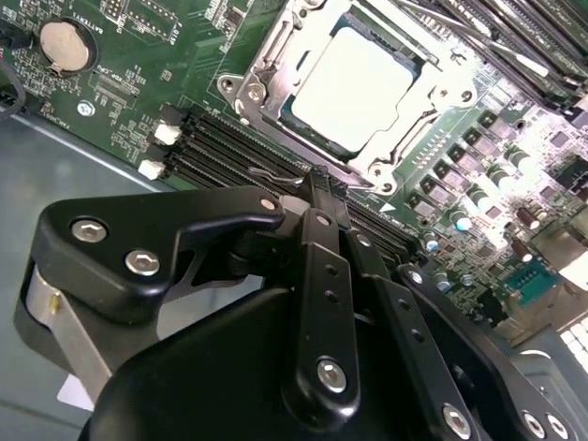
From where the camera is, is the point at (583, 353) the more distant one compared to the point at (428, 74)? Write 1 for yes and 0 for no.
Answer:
1
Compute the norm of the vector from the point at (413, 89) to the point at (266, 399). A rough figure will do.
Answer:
The straight-line distance between the point at (413, 89) and the point at (266, 399) is 14 cm.
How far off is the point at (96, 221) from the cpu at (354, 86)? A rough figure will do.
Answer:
The distance from the cpu at (354, 86) to the point at (96, 221) is 12 cm.
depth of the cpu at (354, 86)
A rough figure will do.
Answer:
The cpu at (354, 86) appears at a camera distance of 16 cm.
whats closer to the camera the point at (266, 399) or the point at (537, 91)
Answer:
The point at (266, 399) and the point at (537, 91) differ in depth, and the closer of them is the point at (266, 399).
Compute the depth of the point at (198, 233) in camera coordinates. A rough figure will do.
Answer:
The image puts the point at (198, 233) at a depth of 9 cm.
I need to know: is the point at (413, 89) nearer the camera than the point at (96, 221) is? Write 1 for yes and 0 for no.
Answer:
0
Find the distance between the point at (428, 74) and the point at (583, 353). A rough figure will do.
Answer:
Taking depth into account, the point at (428, 74) and the point at (583, 353) are 16 cm apart.
